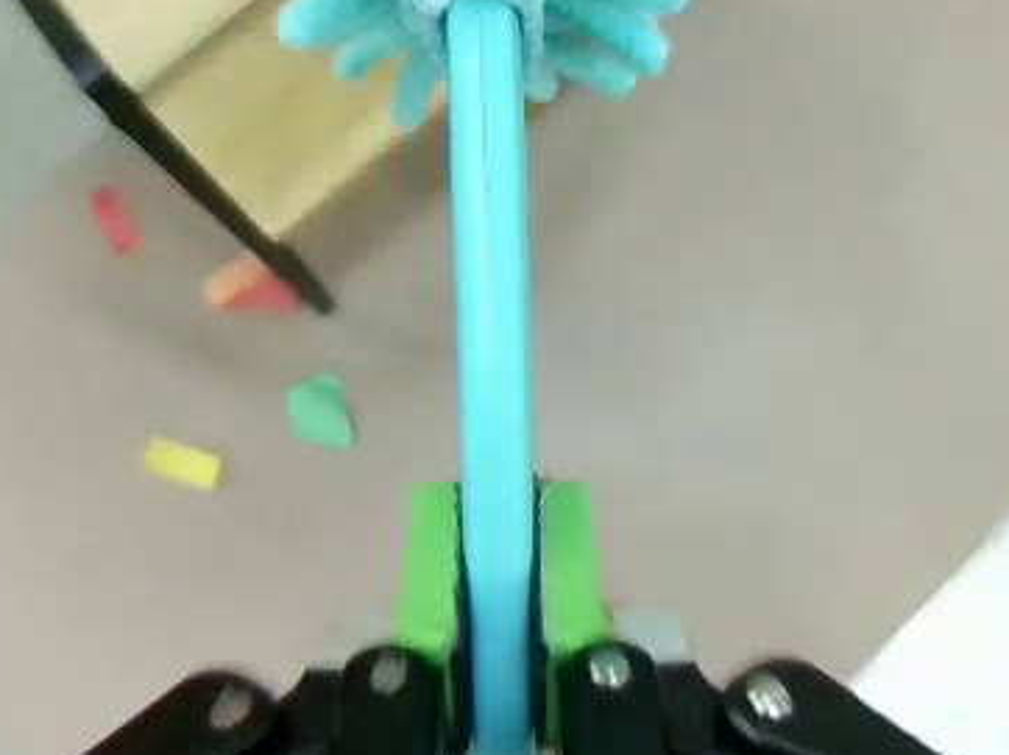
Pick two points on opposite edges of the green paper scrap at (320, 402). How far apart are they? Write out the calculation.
Real size ≈ 4.3 cm
Endpoints: (320, 374), (320, 444)
Size in the image = 444 − 374 = 70 px
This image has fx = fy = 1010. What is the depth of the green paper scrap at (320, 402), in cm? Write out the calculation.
Distance from the camera = focal length × real size / size in the image = 1010 × 4.3 / 70 = 62.0 cm
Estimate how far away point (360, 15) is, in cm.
13.8
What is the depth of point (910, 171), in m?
0.625
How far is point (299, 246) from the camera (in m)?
0.637
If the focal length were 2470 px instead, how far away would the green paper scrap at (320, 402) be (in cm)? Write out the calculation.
Distance from the camera = focal length × real size / size in the image = 2470 × 4.3 / 70 = 151.7 cm
